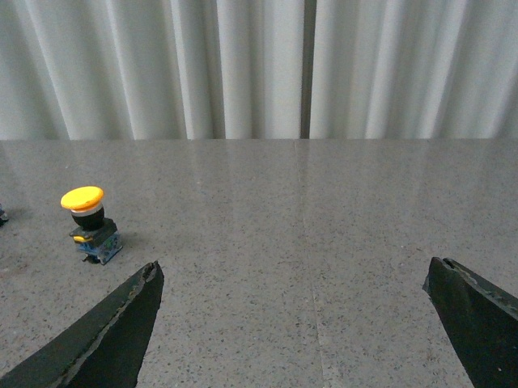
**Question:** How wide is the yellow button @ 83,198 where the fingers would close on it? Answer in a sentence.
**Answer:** The width of the yellow button @ 83,198 is 0.038 m.

